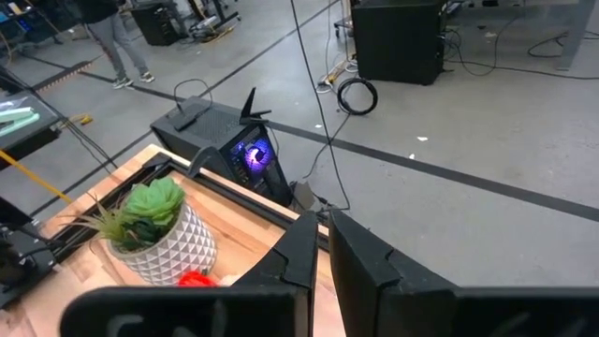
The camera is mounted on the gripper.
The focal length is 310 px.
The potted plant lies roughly 40.8 cm from the fingertips.
